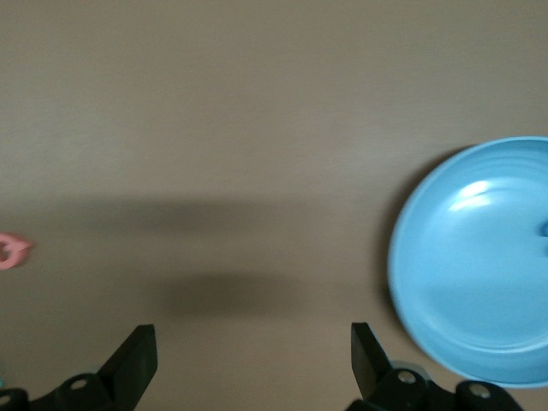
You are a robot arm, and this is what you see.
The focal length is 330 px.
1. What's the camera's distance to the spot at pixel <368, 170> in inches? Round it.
11 in
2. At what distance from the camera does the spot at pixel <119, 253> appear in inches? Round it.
12 in
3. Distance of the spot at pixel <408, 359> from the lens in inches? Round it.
11 in
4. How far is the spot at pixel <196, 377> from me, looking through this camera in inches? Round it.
12 in
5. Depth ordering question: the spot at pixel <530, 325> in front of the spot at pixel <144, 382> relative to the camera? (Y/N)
N
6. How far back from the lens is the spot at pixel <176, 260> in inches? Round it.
12 in
